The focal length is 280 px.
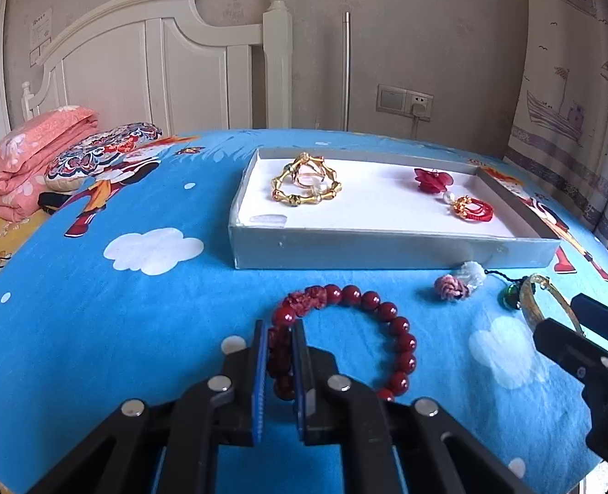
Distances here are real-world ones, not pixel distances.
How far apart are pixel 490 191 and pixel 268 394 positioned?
335mm

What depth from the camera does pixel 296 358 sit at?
85 millimetres

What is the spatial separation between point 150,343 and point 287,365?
78 mm

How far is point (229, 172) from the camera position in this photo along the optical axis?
31.9 centimetres

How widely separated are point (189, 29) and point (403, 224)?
909 millimetres

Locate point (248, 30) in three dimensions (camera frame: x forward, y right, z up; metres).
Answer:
(0.642, -0.144, 0.639)

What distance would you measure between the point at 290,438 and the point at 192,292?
0.103m

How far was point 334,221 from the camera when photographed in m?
0.230

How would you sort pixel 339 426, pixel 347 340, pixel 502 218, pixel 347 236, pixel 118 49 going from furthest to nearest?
1. pixel 118 49
2. pixel 502 218
3. pixel 347 236
4. pixel 347 340
5. pixel 339 426

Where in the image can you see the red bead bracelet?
[349, 339]

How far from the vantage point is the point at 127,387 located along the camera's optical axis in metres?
0.104

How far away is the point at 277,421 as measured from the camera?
102 millimetres

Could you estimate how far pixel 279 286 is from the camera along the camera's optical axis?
0.554 ft

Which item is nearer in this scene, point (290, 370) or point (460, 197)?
point (290, 370)

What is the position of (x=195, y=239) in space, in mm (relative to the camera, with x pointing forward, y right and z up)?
(206, -83, 6)

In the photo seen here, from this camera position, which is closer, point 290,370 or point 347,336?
point 290,370

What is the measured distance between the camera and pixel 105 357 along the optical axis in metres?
0.115

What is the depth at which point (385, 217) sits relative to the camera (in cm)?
24.0
